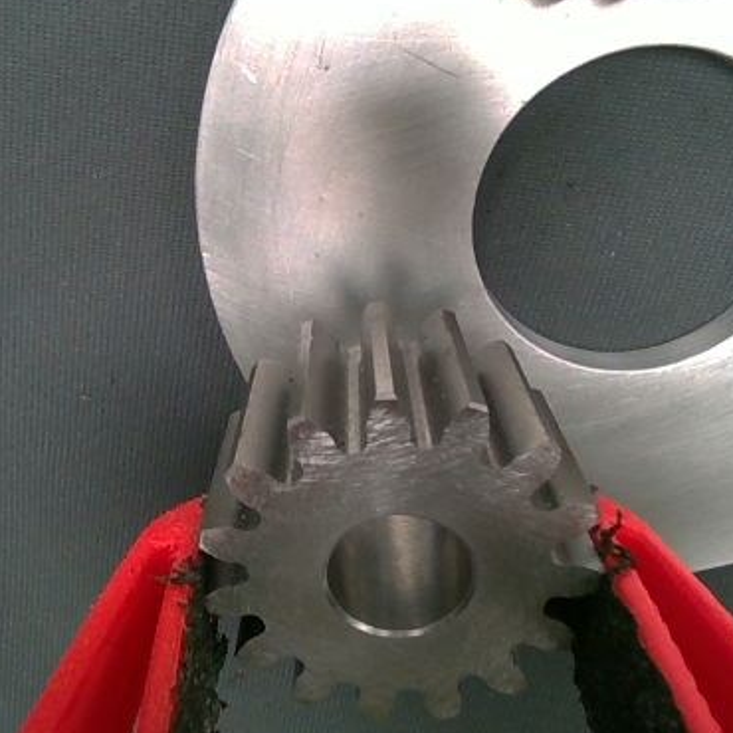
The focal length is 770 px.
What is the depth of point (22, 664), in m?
0.17
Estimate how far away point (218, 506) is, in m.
0.08
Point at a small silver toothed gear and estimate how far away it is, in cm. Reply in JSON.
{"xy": [381, 514], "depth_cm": 7.5}
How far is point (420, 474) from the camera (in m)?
0.07
